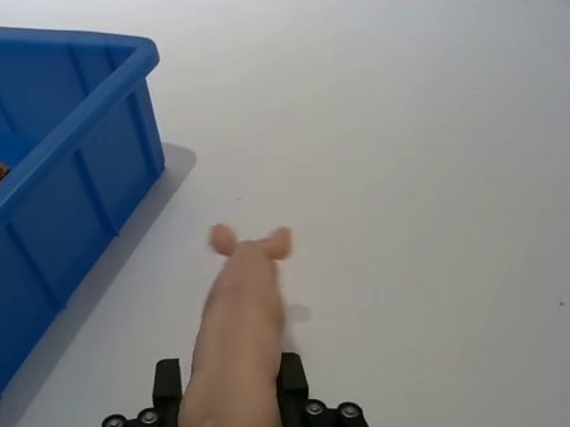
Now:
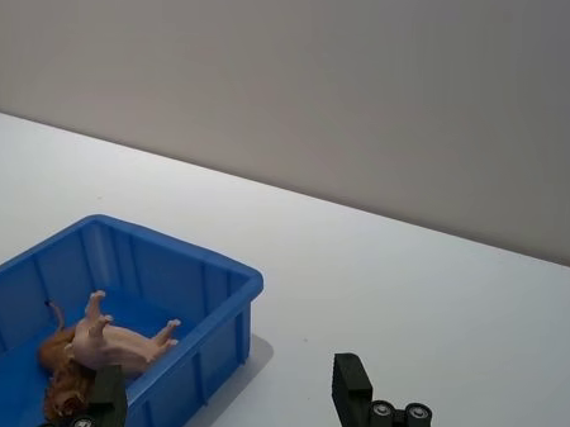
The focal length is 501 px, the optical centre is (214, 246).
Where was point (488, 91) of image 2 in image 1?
out of view
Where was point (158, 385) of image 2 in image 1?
[20, 203]
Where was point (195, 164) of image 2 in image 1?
out of view
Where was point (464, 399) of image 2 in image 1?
[443, 158]
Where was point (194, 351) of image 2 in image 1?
[70, 148]
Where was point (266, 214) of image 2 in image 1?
[164, 14]
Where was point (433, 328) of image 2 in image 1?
[391, 91]
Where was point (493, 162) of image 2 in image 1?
out of view
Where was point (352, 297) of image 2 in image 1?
[285, 78]
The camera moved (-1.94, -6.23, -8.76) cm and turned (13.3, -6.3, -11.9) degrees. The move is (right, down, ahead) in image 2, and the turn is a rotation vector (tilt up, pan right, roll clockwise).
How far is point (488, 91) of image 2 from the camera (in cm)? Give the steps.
In image 1: out of view, so can't triangulate
Depth ≈ 43.0 cm
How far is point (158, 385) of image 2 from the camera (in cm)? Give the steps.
In image 1: (20, 203)
Lens distortion: small
With the camera's turn undone = (20, 203) rotated by (-13.3, 6.3, 11.9) degrees = (82, 286)
Parallax in y = 286 - 385 = -99 px
Pixels from centre = 286 - 246 = 40 px
Depth = (focal length · move down - pixels from centre · move ahead) / parallax = (501 · (-6.23) - 40 · (-8.76)) / (-99) = (-3121.23 - (-350.4)) / (-99) = -2770.83 / (-99) = 28.0 cm
